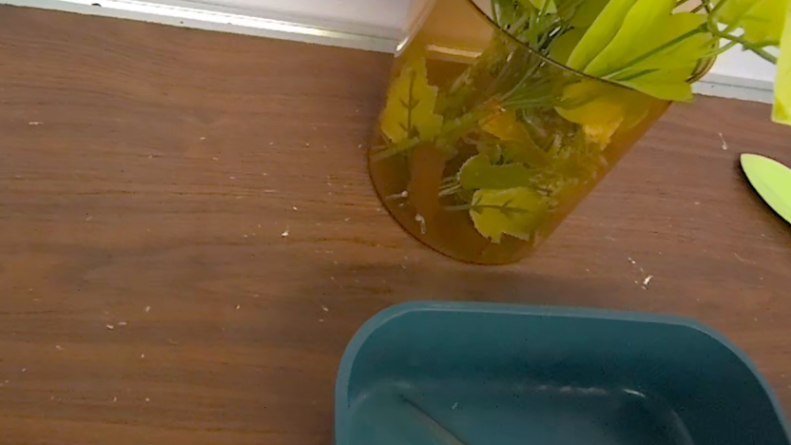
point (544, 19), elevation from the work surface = 16 cm.
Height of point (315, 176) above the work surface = 0 cm.
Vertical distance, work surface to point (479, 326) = 6 cm.
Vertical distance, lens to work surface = 34 cm.
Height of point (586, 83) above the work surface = 16 cm.
